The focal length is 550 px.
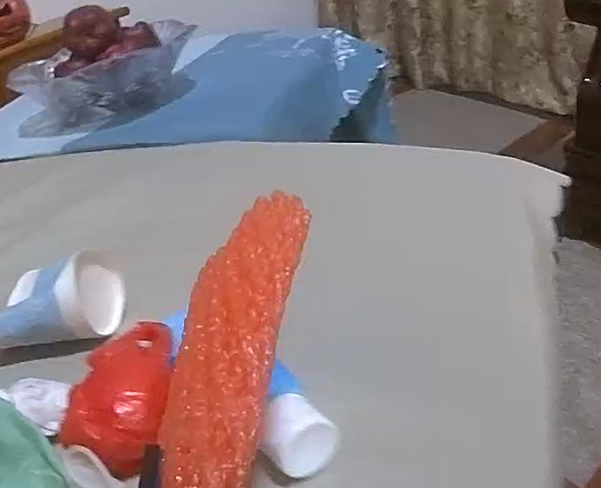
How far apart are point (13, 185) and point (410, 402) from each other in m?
0.479

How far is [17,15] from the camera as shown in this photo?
49.10 inches

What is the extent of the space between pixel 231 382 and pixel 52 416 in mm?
168

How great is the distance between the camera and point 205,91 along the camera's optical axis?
0.703 m

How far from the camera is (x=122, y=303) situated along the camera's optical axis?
30.5cm

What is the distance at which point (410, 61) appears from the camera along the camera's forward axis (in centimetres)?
226.1

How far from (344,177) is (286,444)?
0.268m

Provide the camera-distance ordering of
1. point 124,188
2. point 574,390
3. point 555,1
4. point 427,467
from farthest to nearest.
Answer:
point 555,1 > point 574,390 > point 124,188 > point 427,467

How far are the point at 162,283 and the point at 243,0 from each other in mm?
2098

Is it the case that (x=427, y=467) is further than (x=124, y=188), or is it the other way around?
(x=124, y=188)

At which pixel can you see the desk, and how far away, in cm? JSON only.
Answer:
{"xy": [415, 211], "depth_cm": 37.8}

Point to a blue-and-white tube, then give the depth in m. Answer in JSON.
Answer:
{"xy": [294, 425], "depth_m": 0.201}

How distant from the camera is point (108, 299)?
0.298 metres

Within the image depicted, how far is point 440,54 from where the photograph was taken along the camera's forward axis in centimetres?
215.5

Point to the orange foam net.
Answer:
(232, 372)

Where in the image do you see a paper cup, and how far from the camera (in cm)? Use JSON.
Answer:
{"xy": [71, 300], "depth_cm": 26.5}

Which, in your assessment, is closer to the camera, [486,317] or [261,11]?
[486,317]

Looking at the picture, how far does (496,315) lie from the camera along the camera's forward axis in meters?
0.281

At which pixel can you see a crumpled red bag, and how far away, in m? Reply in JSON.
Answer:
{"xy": [124, 394], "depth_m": 0.205}

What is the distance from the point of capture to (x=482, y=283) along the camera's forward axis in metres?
0.305

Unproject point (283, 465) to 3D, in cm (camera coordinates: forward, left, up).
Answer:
(20.0, 0.4, -8.5)

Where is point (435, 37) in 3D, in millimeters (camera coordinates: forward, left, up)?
(2131, -586, 856)
